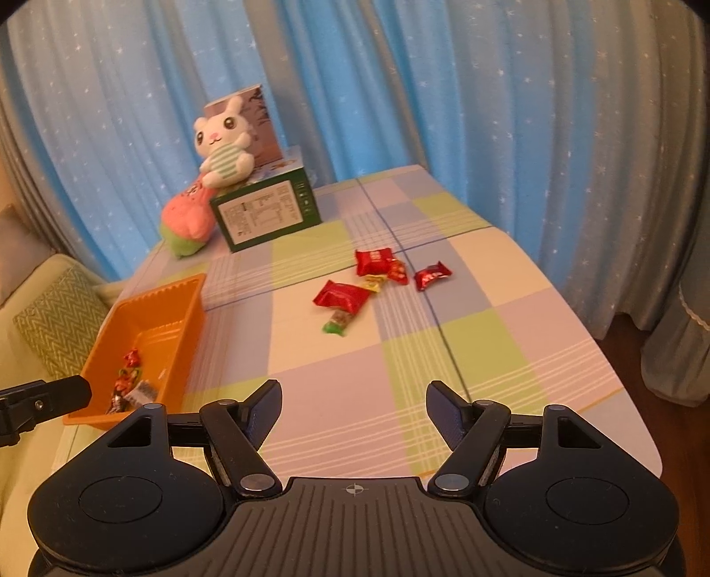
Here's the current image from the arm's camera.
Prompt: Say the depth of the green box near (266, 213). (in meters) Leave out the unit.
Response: 0.637

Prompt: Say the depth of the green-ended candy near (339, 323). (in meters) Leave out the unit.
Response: 0.430

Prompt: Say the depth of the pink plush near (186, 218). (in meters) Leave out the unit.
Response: 0.664

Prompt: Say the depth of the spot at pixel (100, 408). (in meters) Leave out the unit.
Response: 0.391

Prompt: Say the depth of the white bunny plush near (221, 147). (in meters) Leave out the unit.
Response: 0.576

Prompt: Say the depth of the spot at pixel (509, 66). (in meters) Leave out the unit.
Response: 0.618

